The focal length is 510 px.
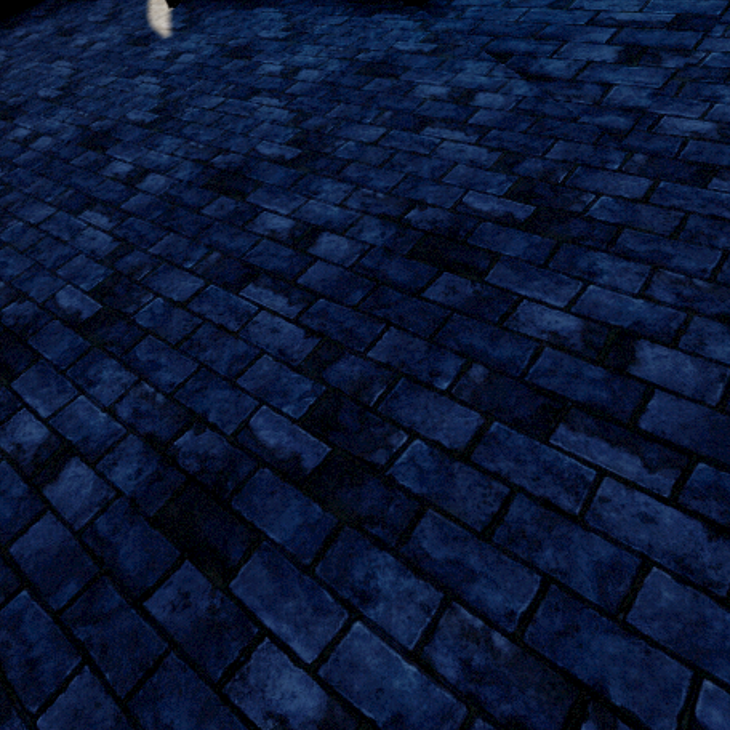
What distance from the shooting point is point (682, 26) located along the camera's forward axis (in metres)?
3.35

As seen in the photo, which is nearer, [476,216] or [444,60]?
[476,216]

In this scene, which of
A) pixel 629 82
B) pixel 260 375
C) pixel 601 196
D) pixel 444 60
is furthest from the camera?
pixel 444 60

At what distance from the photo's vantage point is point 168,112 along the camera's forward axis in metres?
3.88

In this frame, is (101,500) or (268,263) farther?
(268,263)

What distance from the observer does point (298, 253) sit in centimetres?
249

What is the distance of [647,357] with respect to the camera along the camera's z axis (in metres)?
1.77

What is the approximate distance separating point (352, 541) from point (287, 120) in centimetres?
291

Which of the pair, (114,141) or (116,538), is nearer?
(116,538)

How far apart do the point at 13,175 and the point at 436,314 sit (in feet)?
11.3

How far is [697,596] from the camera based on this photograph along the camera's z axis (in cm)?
130

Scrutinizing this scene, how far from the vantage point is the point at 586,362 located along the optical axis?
5.91 ft

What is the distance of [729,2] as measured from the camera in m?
3.45

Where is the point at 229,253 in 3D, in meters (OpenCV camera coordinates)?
(-0.69, -0.56, 2.59)

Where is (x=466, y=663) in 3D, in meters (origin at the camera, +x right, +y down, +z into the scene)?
(0.26, 0.76, 1.28)

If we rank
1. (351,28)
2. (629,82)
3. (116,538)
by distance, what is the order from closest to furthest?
1. (116,538)
2. (629,82)
3. (351,28)

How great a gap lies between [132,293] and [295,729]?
6.68ft

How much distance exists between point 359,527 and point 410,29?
4.01m

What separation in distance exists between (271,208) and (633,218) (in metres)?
1.76

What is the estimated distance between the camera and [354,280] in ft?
7.51

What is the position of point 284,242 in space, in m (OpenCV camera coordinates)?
(-0.41, -0.61, 2.57)

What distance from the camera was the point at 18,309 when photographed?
8.54ft

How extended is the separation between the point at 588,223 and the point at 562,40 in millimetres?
2029
